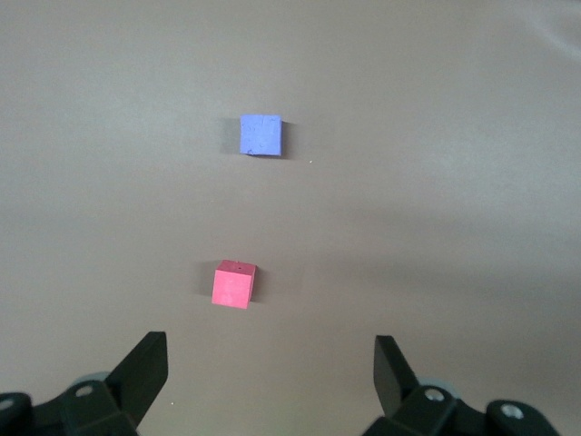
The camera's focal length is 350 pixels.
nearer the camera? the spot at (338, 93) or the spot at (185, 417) the spot at (338, 93)
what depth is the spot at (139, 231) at 0.621 m
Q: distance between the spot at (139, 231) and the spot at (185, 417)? 0.376 m
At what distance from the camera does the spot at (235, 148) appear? 0.597 m
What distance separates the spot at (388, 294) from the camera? 0.637 m
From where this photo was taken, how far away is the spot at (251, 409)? 0.678 m
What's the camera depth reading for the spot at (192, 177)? 0.605 m
